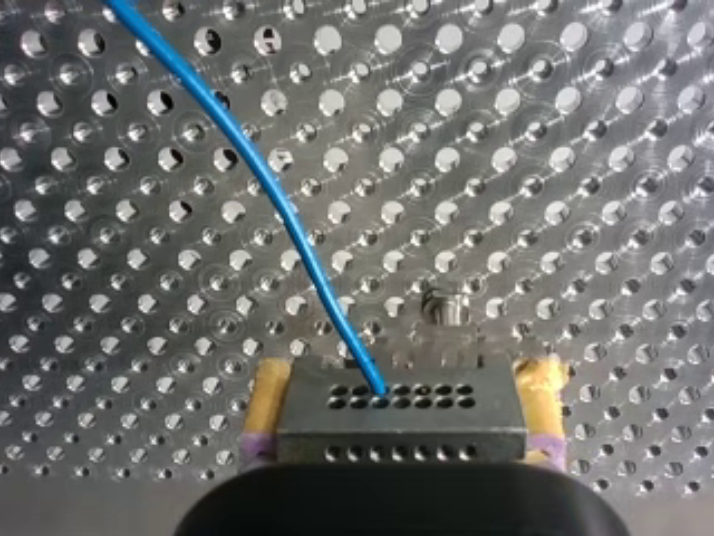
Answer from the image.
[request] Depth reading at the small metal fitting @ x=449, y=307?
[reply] 10.8 inches
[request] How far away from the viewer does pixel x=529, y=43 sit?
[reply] 9.4 inches
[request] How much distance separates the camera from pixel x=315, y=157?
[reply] 10.5 inches
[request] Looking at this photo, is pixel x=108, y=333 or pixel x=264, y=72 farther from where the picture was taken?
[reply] pixel x=108, y=333
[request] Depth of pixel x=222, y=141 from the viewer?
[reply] 10.5 inches
